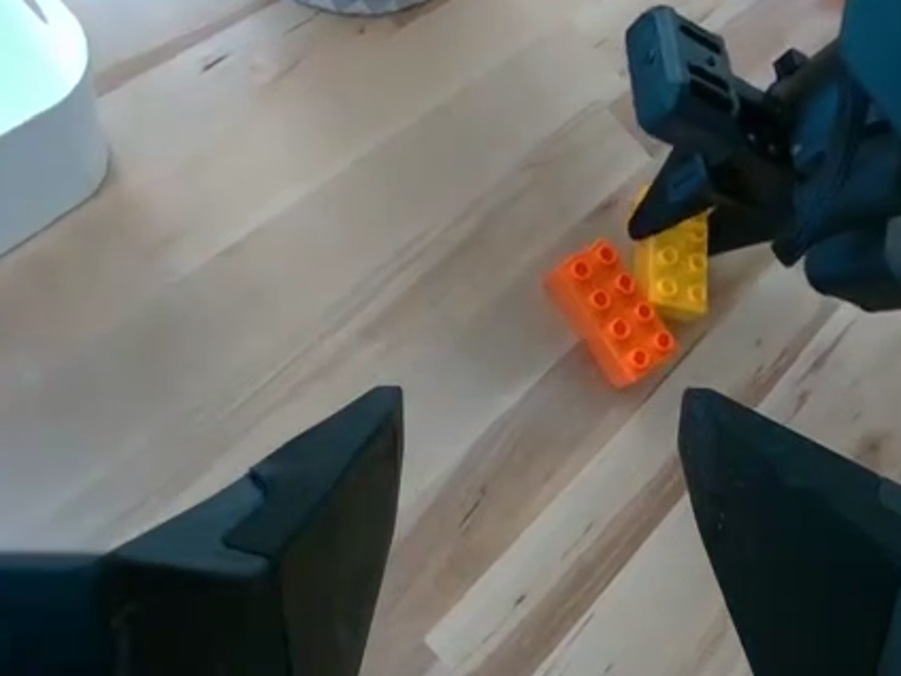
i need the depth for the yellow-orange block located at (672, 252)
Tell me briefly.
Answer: Along the camera's viewing axis, the yellow-orange block located at (672, 252) is 12.9 inches out.
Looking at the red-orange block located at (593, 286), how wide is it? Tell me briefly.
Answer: The span of the red-orange block located at (593, 286) from edge to edge is 1.3 inches.
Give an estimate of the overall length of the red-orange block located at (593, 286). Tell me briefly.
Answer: Measured end to end, the red-orange block located at (593, 286) is approximately 2.5 inches.
